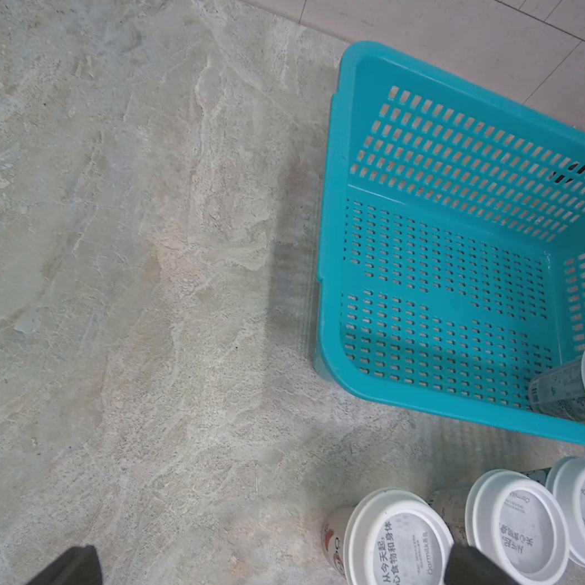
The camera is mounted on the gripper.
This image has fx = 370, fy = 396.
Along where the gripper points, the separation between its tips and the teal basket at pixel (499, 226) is 35.1 cm.
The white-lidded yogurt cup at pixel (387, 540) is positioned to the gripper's right.
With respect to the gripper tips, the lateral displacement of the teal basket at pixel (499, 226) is 24.1 cm right.
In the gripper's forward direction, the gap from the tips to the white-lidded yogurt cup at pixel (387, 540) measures 8.9 cm.
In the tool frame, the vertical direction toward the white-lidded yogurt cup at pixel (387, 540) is down.
